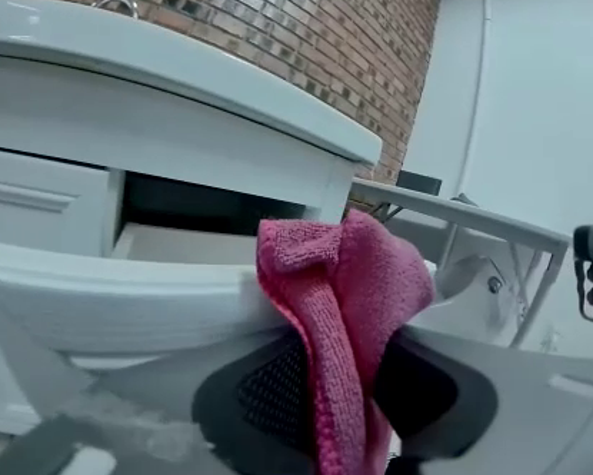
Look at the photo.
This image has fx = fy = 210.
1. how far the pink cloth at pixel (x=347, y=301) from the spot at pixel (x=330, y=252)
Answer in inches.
0.9
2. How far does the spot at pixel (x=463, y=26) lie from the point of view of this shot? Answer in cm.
72.0
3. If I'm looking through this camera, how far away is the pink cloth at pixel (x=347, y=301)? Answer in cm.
9.2
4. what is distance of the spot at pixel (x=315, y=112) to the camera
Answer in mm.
244
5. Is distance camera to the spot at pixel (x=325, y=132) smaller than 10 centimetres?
No
